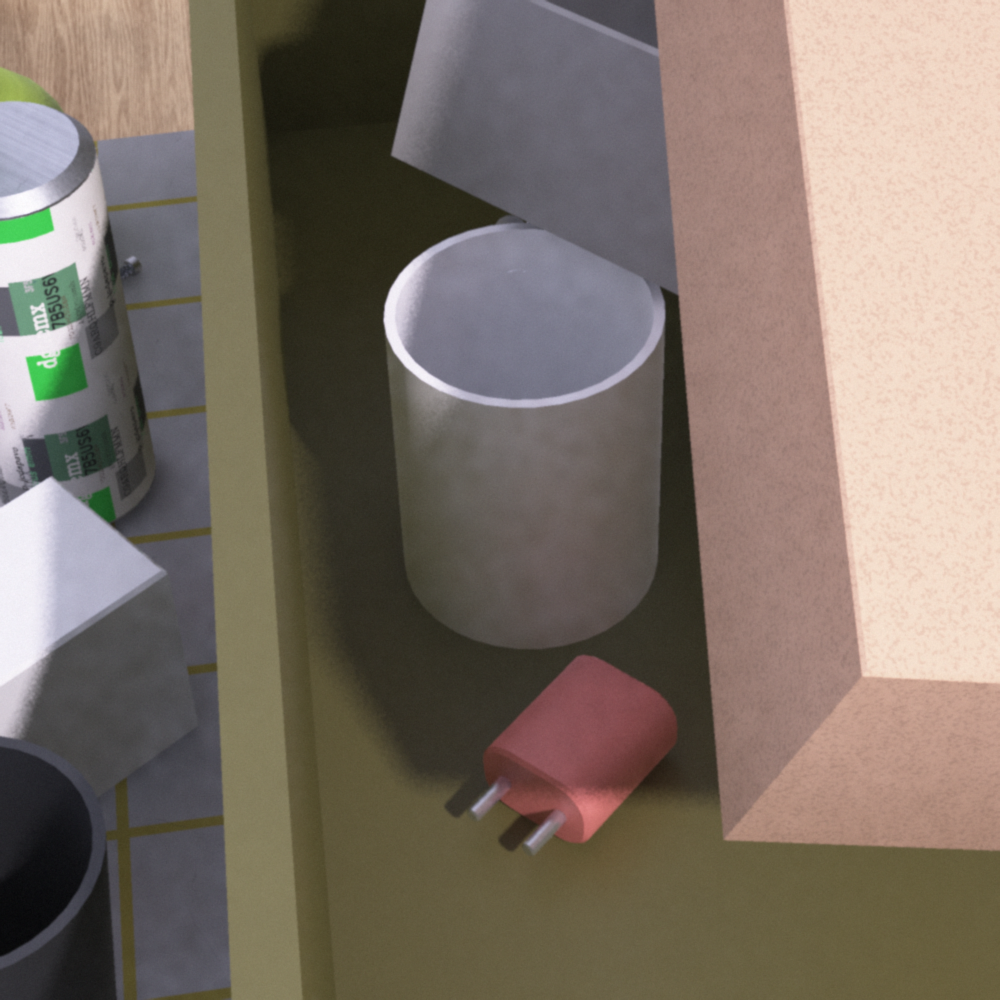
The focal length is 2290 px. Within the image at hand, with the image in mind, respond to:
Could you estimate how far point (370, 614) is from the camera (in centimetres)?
69.2

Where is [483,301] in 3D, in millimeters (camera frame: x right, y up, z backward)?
(-5, 59, -679)

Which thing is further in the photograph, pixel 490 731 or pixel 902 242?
pixel 490 731

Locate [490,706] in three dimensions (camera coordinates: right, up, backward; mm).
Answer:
(-3, -60, -666)

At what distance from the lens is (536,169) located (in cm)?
64.9

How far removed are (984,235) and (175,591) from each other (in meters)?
0.337

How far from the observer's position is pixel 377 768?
2.137 feet

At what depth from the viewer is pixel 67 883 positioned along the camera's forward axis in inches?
22.37

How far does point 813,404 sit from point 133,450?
13.15 inches

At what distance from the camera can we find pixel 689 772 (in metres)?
0.647

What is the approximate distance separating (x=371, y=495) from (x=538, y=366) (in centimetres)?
7.1

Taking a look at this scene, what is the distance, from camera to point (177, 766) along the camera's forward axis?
2.157 ft

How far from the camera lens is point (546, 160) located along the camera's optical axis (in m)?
0.647

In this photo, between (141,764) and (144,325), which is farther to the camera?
(144,325)

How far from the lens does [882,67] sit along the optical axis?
456 mm

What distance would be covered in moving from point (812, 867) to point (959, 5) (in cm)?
25.4

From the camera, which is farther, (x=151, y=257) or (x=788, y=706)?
(x=151, y=257)
